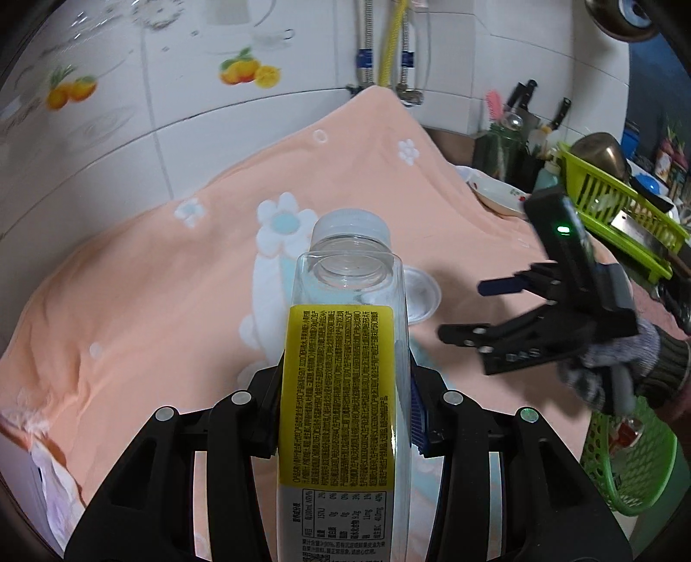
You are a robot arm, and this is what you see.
Is the surface at [297, 244] at less than 0.3 metres from the camera? (yes/no)

No

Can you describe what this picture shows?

In a kitchen with white tiles decorated with fruit, a black gripper holds a clear bottle with a yellow label above a peach flowered cloth, with a second gripper held by a gloved hand and green baskets on the right.

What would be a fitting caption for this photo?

A black gripper holds a clear bottle in a tiled kitchen while another gripper reaches in from the right.

Distance from camera: which is greater, the utensil holder at [505, 147] or the peach flowered cloth at [173, 281]? Answer in a sentence.

The utensil holder is more distant.

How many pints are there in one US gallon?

There are eight pints in one US gallon.

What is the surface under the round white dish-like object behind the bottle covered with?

The round white object is lying on a peach cloth with a flower pattern.

